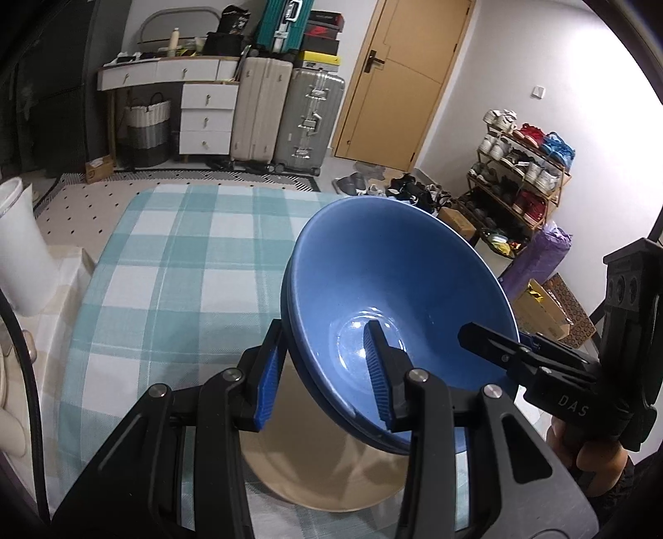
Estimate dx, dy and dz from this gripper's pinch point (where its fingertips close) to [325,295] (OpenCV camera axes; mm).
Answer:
(0, -10, 47)

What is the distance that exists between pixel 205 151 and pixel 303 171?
86.3 cm

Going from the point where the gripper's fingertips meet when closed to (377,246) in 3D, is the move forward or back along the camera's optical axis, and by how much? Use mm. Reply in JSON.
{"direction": "forward", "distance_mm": 72}

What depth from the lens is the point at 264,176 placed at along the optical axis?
6.366 feet

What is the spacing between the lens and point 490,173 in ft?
5.734

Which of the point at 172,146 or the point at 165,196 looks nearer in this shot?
the point at 165,196

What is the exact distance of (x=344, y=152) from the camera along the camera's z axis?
2.680 metres

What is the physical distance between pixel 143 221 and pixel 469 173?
2.298 metres

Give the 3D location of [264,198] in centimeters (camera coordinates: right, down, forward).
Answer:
(-16.2, -16.6, 66.1)

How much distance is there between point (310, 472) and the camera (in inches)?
9.18

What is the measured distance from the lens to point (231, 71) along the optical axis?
136.4 cm

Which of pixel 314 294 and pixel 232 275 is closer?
pixel 314 294

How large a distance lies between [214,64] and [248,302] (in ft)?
5.903

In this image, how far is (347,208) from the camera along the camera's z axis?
0.579 ft

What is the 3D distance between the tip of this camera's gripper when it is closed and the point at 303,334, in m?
0.027

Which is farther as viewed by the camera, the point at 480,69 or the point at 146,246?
the point at 480,69

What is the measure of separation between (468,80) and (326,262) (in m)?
3.193

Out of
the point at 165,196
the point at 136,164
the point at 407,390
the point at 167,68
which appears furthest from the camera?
the point at 136,164

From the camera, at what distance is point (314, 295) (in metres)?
0.166

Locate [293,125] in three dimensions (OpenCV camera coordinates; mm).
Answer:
(-245, -1052, 1788)

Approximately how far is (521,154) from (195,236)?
221.8cm

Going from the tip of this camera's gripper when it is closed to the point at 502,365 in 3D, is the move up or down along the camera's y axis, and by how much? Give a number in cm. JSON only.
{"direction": "down", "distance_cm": 4.0}

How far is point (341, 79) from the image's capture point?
1.595 metres

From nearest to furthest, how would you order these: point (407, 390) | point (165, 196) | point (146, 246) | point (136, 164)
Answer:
point (407, 390) → point (146, 246) → point (165, 196) → point (136, 164)

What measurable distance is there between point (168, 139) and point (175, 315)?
2008mm

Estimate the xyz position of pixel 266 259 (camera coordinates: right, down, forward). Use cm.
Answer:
(-11.5, -0.2, 49.5)

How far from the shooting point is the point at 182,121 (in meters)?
1.500
